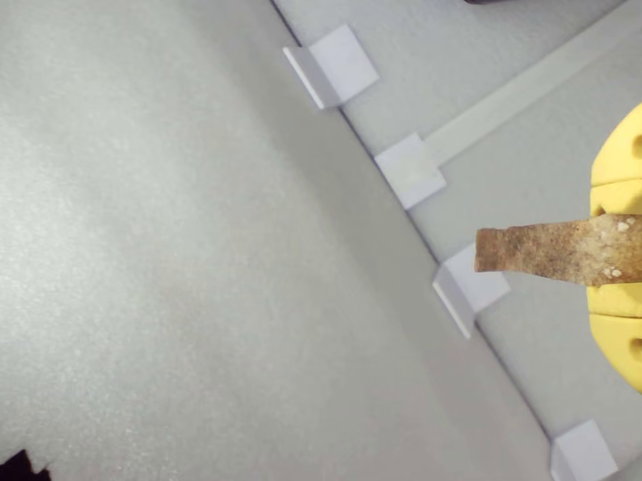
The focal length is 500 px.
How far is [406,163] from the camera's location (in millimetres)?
620

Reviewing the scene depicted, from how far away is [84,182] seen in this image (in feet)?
1.27

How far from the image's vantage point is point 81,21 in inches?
16.14

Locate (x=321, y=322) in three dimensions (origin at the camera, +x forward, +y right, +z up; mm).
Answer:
(432, 0, -72)

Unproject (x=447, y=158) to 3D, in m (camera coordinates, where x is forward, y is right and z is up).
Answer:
(0.625, 0.157, 0.102)

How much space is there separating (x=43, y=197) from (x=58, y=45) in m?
0.12

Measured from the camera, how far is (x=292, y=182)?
46.5 centimetres

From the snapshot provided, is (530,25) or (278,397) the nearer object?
(278,397)

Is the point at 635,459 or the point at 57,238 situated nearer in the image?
the point at 57,238

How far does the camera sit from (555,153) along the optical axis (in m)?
0.64

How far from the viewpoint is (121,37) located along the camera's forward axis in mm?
421

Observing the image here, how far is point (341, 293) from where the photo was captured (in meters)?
0.45

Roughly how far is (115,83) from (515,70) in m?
0.47

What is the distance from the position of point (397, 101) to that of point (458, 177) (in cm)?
12.1

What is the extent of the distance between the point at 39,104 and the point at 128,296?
160 mm

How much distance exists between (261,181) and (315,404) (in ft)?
0.66

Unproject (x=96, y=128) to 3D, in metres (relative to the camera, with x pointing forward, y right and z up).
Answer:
(0.397, -0.176, 0.088)

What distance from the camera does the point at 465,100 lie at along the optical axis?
626mm

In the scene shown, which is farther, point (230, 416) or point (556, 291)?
point (556, 291)

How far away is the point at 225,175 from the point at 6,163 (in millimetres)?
161

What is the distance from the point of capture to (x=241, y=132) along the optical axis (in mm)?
456
